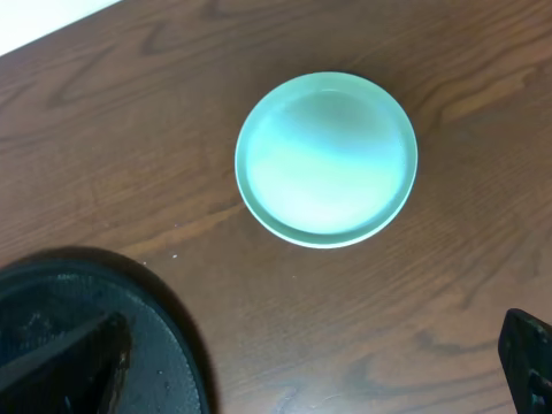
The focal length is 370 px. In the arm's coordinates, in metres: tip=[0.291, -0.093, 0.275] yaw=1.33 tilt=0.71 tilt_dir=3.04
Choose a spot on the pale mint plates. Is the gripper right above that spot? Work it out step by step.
Pale mint plates: at (327, 159)
Going straight down, the gripper lands at: (344, 317)
Offset right in the image ≈ -0.015 m
Offset up in the image ≈ 0.162 m
Image right, in the arm's axes = (cos(yaw), sin(yaw)) = (cos(1.33), sin(1.33)) = (0.238, 0.971)
Image up, in the arm's axes = (-sin(yaw), cos(yaw)) = (-0.971, 0.238)
Move = offset right × image right + offset up × image up = -0.015 × (0.238, 0.971) + 0.162 × (-0.971, 0.238) = (-0.161, 0.024) m
New position = tip + move = (0.291, -0.093) + (-0.161, 0.024) = (0.130, -0.069) m
Length of the move = √((-0.161)² + 0.024²) = 0.163 m
Lined up (within 0.02 m)? 0.163 ≥ 0.02, so no
